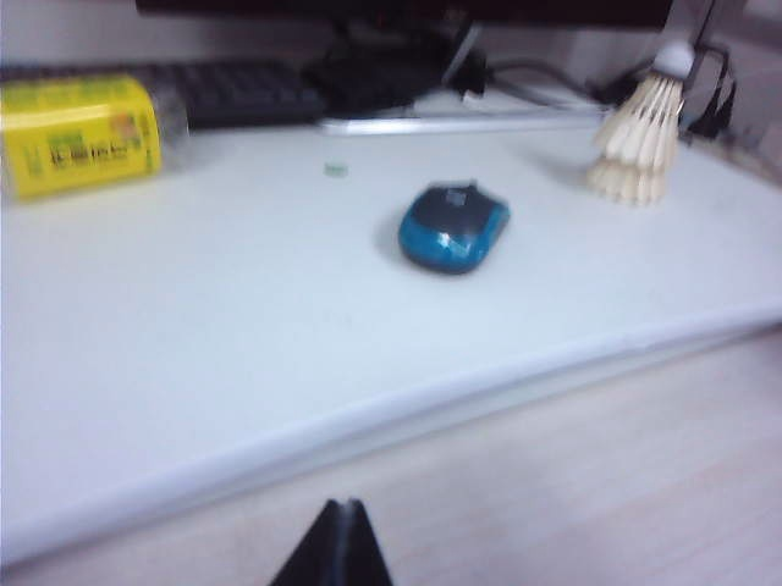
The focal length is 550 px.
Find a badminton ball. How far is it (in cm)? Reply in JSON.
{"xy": [637, 139], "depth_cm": 41.9}
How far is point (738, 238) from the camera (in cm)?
40.8
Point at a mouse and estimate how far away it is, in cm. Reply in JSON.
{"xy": [452, 225], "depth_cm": 31.0}
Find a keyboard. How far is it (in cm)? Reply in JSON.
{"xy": [226, 94], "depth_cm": 44.9}
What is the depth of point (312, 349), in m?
0.258
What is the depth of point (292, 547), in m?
0.239
